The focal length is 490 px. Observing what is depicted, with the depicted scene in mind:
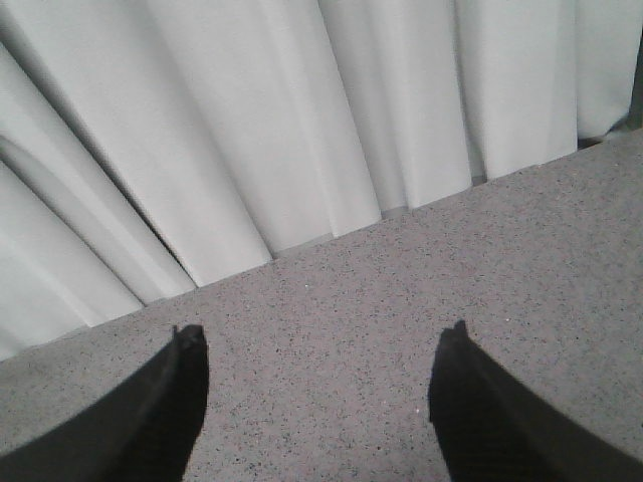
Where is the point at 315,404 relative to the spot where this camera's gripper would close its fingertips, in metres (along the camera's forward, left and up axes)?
(0.396, 0.006, -0.156)

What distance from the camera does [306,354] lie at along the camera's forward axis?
55.3cm

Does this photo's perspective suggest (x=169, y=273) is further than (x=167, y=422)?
Yes

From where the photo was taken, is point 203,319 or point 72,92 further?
point 203,319

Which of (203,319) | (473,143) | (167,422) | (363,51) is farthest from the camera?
(473,143)

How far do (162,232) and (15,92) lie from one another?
0.21 metres

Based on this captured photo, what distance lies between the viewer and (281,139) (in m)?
0.56

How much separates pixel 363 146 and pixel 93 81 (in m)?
0.30

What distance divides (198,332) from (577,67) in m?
0.61

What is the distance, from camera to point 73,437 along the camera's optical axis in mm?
69

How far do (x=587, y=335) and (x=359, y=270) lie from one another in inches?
10.00

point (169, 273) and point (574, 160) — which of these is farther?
point (574, 160)

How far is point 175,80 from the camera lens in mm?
481

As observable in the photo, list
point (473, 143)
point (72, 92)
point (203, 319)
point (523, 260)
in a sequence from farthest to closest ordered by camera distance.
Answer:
point (473, 143), point (203, 319), point (523, 260), point (72, 92)

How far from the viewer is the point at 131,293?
63.4 centimetres

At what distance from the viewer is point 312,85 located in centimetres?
48.8

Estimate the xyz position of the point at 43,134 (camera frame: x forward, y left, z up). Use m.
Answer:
(0.446, 0.249, 0.078)

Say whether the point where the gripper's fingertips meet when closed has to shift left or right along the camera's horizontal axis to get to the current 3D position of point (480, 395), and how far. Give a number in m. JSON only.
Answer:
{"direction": "right", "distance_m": 0.028}

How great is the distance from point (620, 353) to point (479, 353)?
18.63 inches

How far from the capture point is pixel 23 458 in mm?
64

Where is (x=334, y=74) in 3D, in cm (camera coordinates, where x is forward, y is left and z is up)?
(49.7, -1.2, 14.7)

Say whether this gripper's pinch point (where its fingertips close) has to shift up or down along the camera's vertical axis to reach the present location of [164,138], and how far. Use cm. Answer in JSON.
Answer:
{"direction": "up", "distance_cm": 11.5}

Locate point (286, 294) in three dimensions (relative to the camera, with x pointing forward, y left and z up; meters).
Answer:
(0.615, 0.044, -0.092)

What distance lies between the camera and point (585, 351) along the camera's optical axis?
1.615 feet

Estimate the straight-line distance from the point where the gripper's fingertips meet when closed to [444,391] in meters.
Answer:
0.03

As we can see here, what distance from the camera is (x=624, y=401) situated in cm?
45.4

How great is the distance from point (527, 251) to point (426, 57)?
0.834 feet
